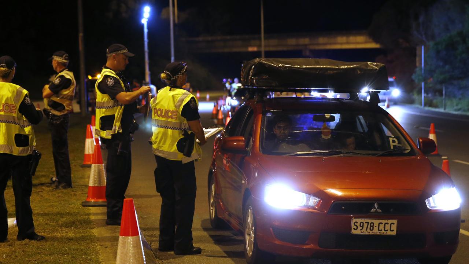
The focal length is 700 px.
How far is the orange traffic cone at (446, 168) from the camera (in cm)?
896.1
